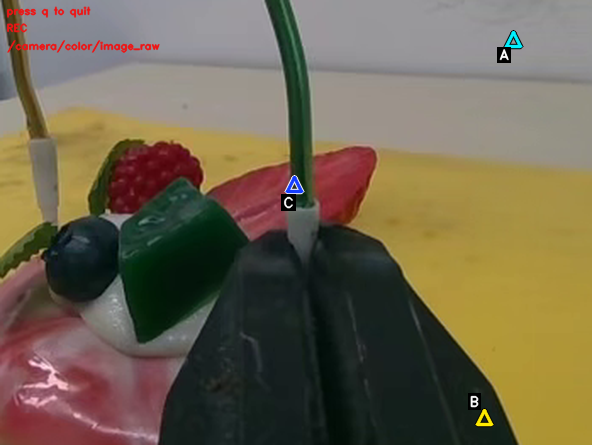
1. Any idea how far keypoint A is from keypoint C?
It comes to 60.1 cm.
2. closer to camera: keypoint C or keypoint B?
Closer: keypoint B
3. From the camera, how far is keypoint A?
About 63.8 cm from the camera.
